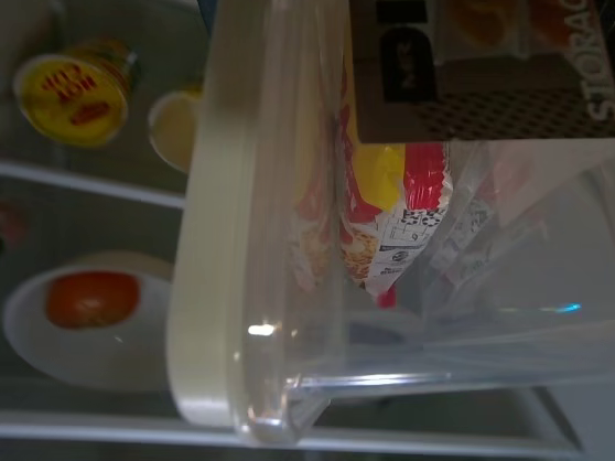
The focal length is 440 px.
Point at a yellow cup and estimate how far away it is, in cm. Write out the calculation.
Pixel: (72, 92)
Endpoints: (67, 48), (97, 145)
Size in pixels = √((97 − 67)² + (145 − 48)²) = 102 px
Actual size ≈ 8.2 cm
Depth = focal length × actual size ÷ size in pixels = 440 × 8.2 ÷ 102 = 35.4 cm
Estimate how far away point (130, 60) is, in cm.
42.1
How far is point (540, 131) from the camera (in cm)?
6.6
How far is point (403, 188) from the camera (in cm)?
7.1
